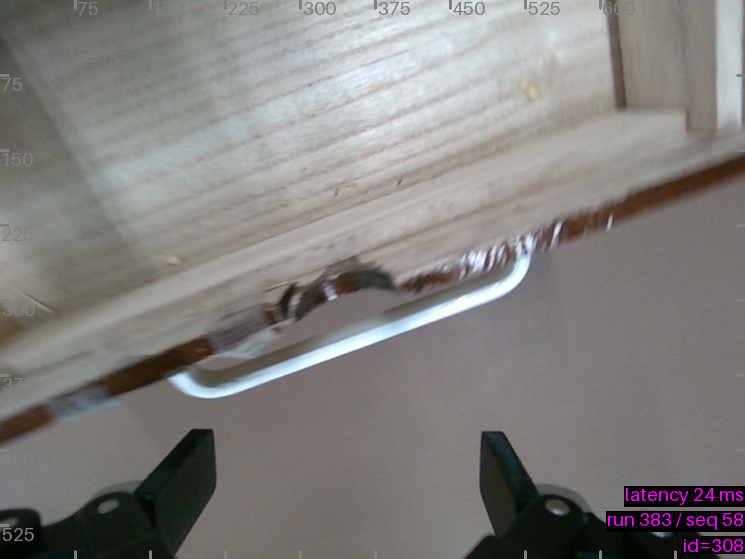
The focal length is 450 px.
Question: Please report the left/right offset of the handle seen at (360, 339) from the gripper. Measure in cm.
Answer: 0.2 centimetres to the right

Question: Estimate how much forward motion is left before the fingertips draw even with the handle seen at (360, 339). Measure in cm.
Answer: 6.6 centimetres

